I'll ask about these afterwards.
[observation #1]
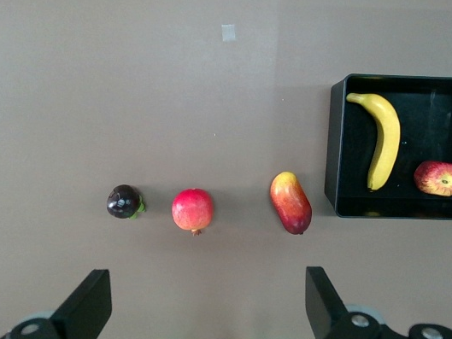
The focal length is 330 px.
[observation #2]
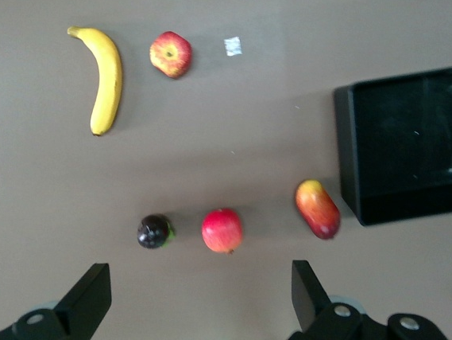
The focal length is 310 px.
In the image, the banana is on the left.
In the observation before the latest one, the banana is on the right.
